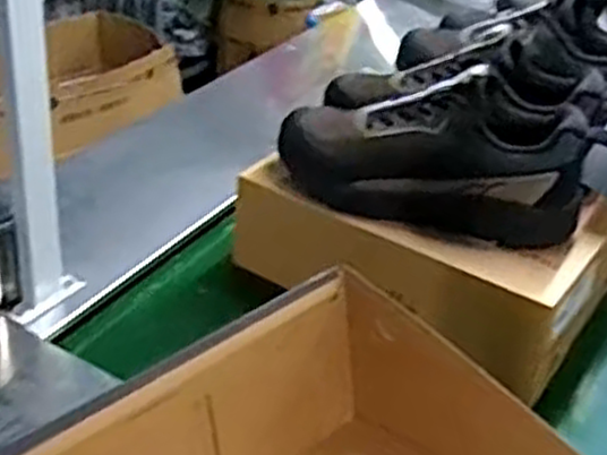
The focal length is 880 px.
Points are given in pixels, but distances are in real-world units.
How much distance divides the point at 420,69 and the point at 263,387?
49.8 cm

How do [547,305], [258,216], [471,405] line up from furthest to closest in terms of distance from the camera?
[258,216] > [547,305] > [471,405]

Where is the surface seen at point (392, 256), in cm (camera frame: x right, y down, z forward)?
(9.0, 2.9, 90.3)

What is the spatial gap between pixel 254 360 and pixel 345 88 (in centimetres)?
51.2

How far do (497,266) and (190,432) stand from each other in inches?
15.87

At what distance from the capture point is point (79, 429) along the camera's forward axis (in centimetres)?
52.5

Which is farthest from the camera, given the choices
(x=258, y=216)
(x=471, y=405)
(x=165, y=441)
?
(x=258, y=216)

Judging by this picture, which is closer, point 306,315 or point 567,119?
point 306,315

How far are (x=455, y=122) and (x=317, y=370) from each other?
0.315m

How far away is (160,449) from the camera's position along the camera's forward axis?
0.568 metres

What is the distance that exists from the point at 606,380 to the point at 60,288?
583 mm

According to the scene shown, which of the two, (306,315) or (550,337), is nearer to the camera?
(306,315)

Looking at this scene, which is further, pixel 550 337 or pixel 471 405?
pixel 550 337

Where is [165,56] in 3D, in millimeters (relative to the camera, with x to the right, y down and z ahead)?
(-354, -440, 2233)

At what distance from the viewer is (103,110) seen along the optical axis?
81.48 inches

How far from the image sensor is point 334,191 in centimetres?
90.2

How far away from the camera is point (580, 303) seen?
906mm

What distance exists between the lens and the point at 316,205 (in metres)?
0.927

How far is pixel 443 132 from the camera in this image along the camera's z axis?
852mm

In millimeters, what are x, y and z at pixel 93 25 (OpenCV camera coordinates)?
(-569, -547, 2345)

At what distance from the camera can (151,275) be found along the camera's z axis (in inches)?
40.18

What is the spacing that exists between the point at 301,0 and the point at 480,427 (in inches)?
88.38

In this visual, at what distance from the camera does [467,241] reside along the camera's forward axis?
2.948 feet
